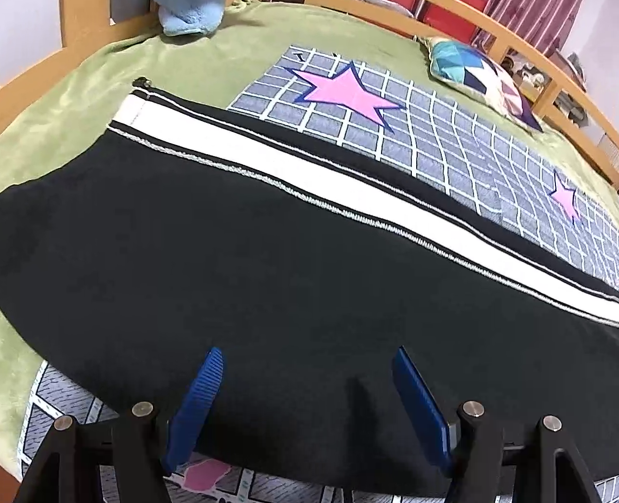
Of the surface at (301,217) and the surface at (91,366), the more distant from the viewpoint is the surface at (301,217).
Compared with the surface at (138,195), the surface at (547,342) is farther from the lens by 2.7 centimetres.
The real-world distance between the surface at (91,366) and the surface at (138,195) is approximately 11.3 centimetres.
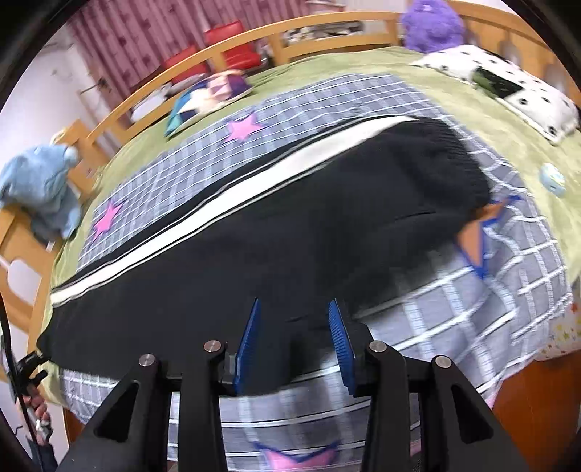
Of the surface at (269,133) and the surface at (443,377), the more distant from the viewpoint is the surface at (269,133).
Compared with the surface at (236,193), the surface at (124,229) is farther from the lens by 10.8 centimetres.
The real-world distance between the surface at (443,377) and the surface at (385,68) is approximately 93.3 centimetres.
